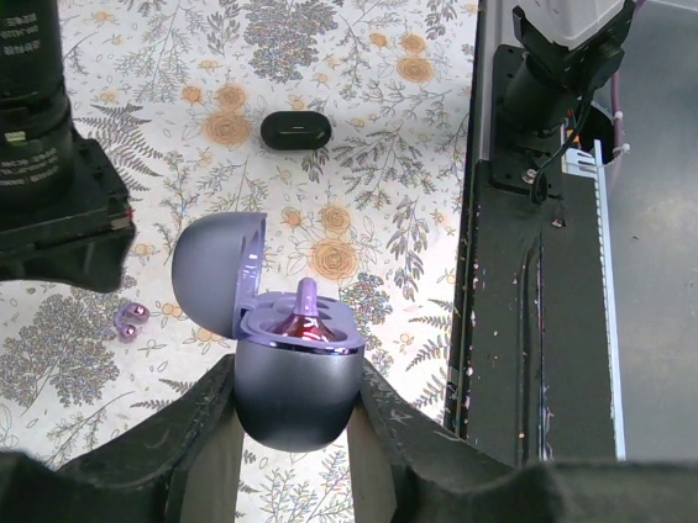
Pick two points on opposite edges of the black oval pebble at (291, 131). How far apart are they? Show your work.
Real size ≈ 6.6 cm
Opposite edges: (261, 131), (331, 131)
Size in pixels = 331 − 261 = 70 px
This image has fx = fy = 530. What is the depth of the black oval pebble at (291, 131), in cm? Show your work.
Distance from the camera = focal length × real size ÷ size in pixels = 530 × 6.6 ÷ 70 = 50.0 cm
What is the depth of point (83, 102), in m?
0.51
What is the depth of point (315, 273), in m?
0.45
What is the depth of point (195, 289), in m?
0.11
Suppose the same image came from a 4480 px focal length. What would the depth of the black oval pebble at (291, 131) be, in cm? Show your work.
Distance from the camera = focal length × real size ÷ size in pixels = 4480 × 6.6 ÷ 70 = 422.4 cm
